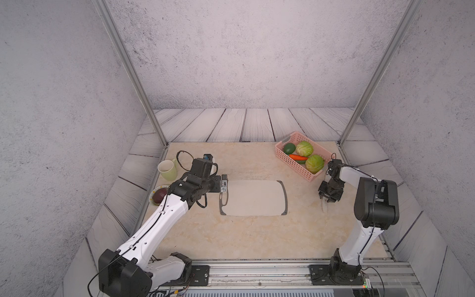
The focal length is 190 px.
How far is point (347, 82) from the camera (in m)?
0.962
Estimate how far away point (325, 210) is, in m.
0.919
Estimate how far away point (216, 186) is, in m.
0.708
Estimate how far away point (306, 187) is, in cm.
101.3
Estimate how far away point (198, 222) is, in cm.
89.7
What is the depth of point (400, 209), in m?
0.806
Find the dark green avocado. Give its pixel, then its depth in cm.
(289, 148), 115.0 cm
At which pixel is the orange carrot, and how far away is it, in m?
(296, 157), 1.123 m
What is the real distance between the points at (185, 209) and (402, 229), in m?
0.912
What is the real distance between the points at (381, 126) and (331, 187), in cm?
41.2
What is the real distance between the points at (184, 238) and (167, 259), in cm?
25.1
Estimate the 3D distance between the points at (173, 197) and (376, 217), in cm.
56.4
